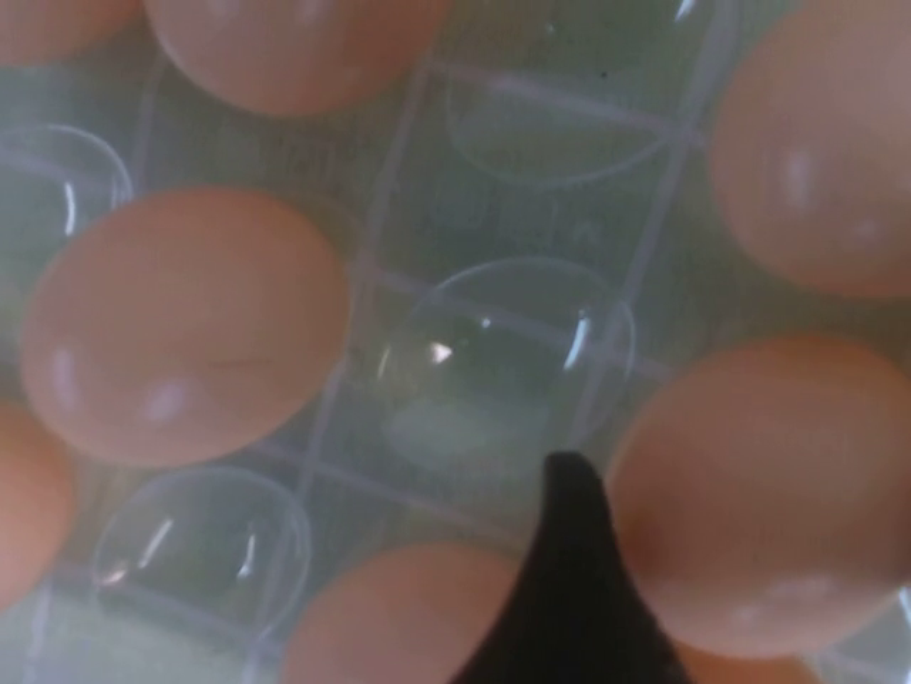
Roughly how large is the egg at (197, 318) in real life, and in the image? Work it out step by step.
True span: about 5.3 cm
Endpoints: (31, 402), (333, 251)
Span in the image = sqrt((333 - 31)^2 + (402 - 251)^2) = 338 px
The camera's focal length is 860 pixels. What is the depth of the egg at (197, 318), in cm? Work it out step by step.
Depth = focal length * true span / span in the image = 860 * 5.3 / 338 = 13.5 cm
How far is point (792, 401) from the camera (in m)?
0.117
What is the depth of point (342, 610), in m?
0.149
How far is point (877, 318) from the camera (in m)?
0.135
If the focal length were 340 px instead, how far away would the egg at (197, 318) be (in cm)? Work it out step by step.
Depth = focal length * true span / span in the image = 340 * 5.3 / 338 = 5.3 cm
